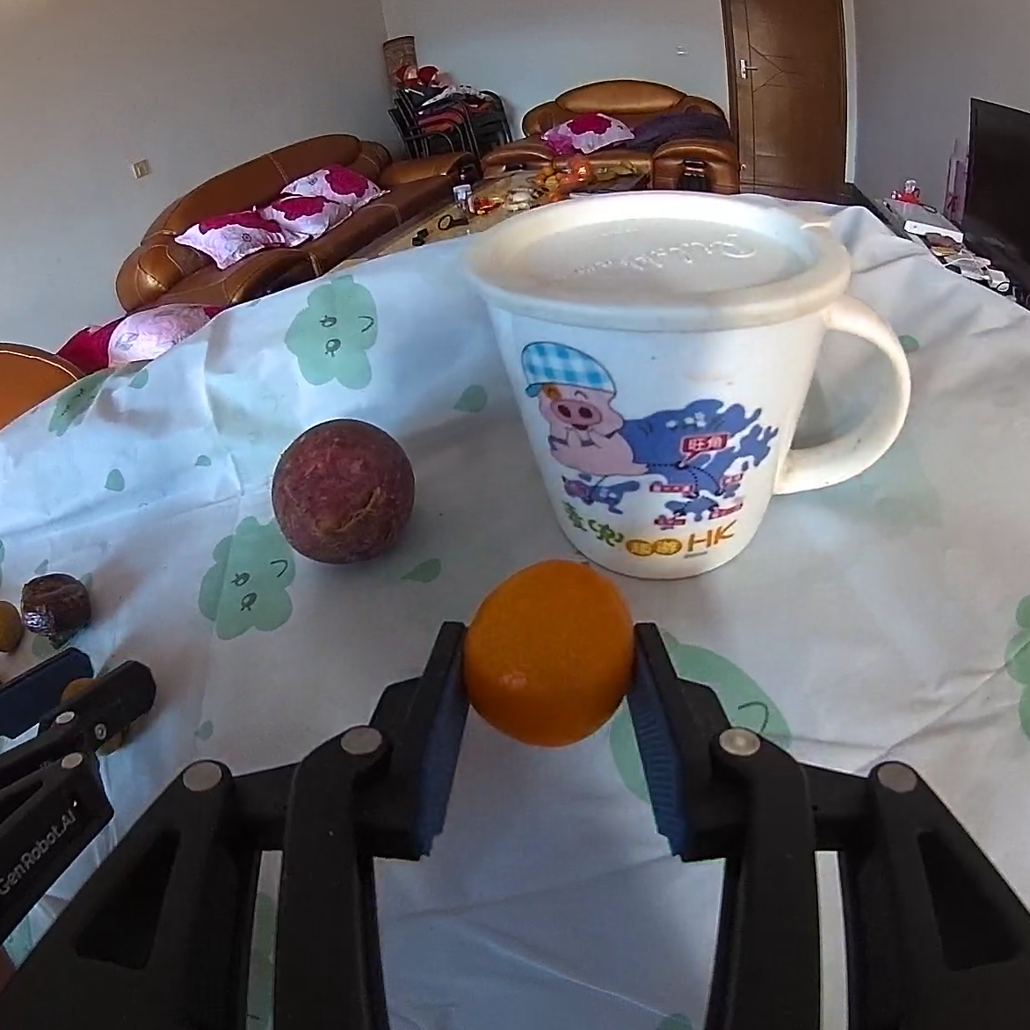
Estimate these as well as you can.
### From the camera's view, which side of the shrivelled red-brown fruit at pixel column 345, row 487 should you push, left or right, to slide it toward the white cartoon mug?
Left.

### Which horizontal direction in the camera image points from the shrivelled red-brown fruit at pixel column 345, row 487 toward the white cartoon mug: left or right?
Right.

### Towing the small orange at pixel column 550, row 634 and the shrivelled red-brown fruit at pixel column 345, row 487 away from the lens together, is the small orange at pixel column 550, row 634 the trailing one?
Yes.

### If y coordinates were measured upward from the bottom edge of the photo, which of the white cartoon mug or the shrivelled red-brown fruit at pixel column 345, row 487 would have the larger y?
The white cartoon mug.

### Towing the shrivelled red-brown fruit at pixel column 345, row 487 and the small orange at pixel column 550, row 634 away from the lens together, is the small orange at pixel column 550, row 634 the trailing one?
Yes.

